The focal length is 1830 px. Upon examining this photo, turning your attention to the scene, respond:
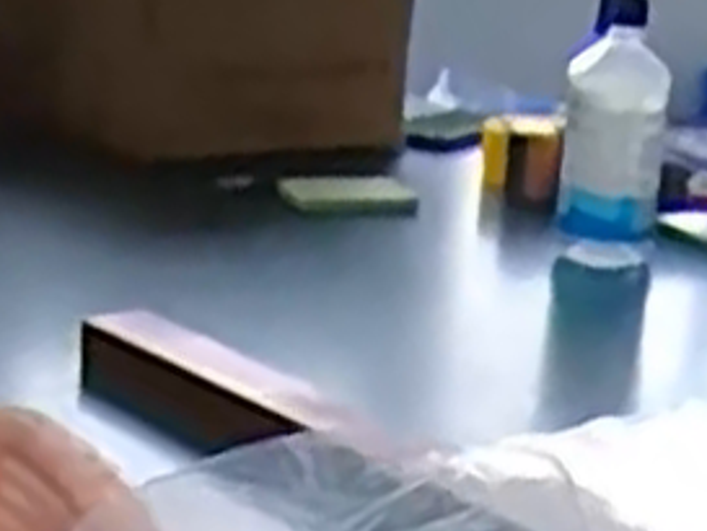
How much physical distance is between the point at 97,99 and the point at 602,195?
1.526ft

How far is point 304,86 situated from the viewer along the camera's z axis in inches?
60.39

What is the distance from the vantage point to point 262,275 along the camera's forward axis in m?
1.308

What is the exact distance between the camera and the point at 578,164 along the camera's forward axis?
3.914 ft

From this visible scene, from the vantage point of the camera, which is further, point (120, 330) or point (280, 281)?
point (280, 281)

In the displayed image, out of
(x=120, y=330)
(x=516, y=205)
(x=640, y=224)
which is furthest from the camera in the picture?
(x=516, y=205)

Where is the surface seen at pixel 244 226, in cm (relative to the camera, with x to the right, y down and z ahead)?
(-7.9, -2.8, 132.7)

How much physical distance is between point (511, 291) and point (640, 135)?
0.604 ft

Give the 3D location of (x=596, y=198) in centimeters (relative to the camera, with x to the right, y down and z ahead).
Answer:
(16.0, -4.4, 120.2)

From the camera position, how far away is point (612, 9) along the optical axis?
1175 millimetres

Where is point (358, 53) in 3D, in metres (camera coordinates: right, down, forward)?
(0.004, -0.178, 1.523)

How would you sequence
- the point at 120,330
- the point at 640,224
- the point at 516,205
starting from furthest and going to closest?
the point at 516,205 → the point at 640,224 → the point at 120,330

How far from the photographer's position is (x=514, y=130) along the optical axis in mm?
1377

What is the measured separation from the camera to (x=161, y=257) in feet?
4.207

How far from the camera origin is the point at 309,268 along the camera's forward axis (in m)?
1.324

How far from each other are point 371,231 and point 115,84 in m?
0.263

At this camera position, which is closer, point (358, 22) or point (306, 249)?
point (306, 249)

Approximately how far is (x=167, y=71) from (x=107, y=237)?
0.224 m

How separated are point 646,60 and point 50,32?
468 millimetres

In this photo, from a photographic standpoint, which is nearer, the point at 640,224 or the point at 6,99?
the point at 640,224

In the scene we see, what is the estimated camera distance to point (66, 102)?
1.460 metres

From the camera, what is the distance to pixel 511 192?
1.397 metres

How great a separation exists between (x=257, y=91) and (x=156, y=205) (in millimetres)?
223
